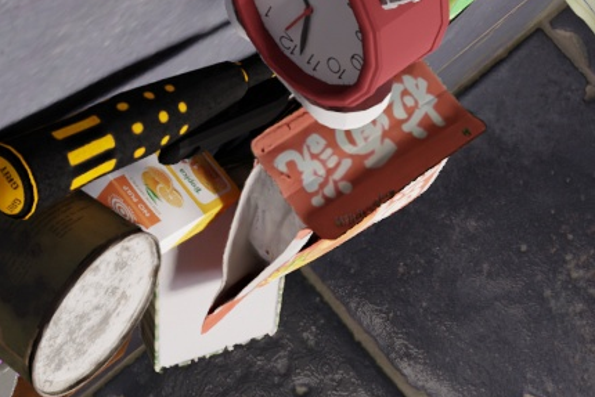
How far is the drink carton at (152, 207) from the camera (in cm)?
82.2
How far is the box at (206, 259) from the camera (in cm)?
99.4
